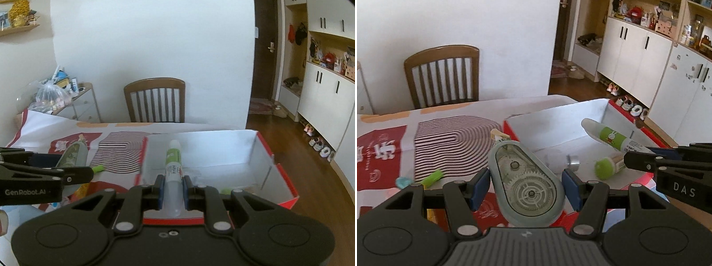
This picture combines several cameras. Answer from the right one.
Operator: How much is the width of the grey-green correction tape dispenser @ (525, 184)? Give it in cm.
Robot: 4.6 cm.
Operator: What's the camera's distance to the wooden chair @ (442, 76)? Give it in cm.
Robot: 112.5 cm.
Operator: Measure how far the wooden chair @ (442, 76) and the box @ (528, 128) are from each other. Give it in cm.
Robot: 94.3 cm.
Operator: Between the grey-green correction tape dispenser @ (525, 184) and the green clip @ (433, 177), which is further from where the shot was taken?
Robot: The green clip.
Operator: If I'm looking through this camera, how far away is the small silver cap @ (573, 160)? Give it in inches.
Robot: 15.4 in.
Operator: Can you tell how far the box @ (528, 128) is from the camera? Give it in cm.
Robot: 40.2 cm.
